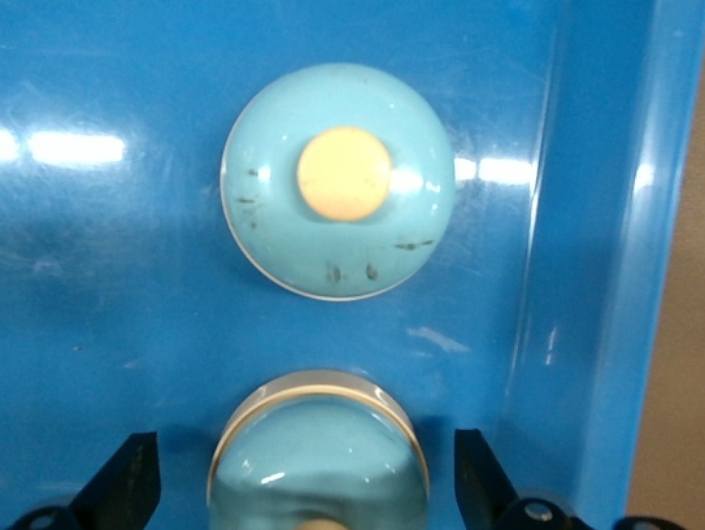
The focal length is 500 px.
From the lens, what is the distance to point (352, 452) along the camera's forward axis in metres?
0.13

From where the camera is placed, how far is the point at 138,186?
0.14m

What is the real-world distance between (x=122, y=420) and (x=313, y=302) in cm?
6.9

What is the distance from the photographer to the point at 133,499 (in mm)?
130

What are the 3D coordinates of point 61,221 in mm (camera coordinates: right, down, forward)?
(-86, -13, 144)

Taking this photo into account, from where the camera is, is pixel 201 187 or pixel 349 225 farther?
pixel 201 187

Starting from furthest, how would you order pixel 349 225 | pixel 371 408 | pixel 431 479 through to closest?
pixel 431 479
pixel 371 408
pixel 349 225

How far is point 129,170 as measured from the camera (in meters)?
0.14

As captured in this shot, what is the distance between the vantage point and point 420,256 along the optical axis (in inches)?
4.78

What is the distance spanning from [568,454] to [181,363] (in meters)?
0.11

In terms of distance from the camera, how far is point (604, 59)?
0.439 feet

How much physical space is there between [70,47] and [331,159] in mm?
94

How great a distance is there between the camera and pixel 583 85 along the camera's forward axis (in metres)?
0.14

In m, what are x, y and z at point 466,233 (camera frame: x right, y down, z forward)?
(0.034, -0.010, 0.152)

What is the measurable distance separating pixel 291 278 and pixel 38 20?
106 millimetres

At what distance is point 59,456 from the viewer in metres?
0.15

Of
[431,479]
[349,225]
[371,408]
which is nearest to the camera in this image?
[349,225]

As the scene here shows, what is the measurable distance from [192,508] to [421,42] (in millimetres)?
158

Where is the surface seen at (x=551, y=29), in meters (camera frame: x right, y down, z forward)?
(0.059, -0.070, 0.148)

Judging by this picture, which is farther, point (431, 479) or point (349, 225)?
point (431, 479)

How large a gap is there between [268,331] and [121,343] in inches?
1.74

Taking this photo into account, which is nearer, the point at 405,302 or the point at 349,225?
the point at 349,225

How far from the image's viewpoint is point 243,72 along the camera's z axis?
0.14 metres
